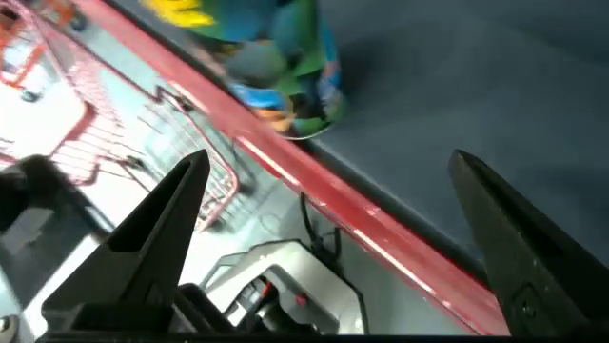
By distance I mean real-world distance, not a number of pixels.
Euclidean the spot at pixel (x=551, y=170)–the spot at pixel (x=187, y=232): 18.6 centimeters
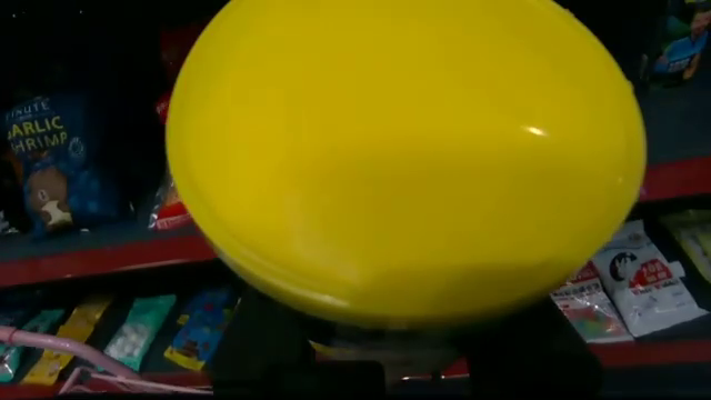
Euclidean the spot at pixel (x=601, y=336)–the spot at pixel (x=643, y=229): 28.1 centimeters
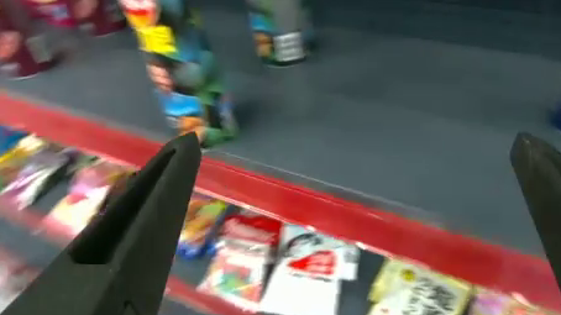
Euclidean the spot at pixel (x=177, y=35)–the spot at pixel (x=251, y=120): 14.4 centimeters
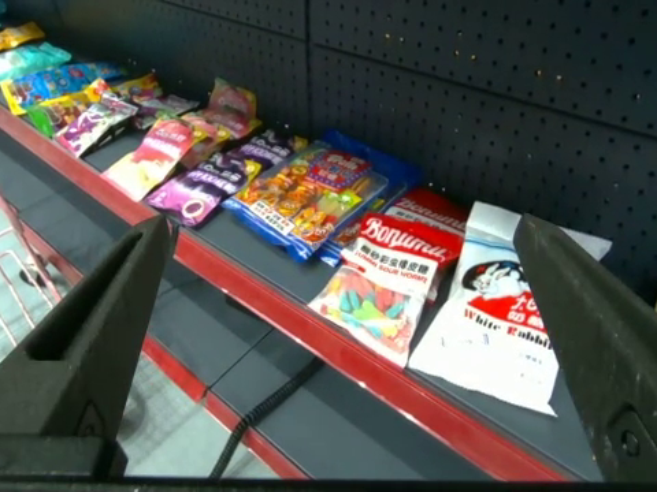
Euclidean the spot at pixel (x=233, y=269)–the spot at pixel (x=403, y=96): 33.6 centimeters
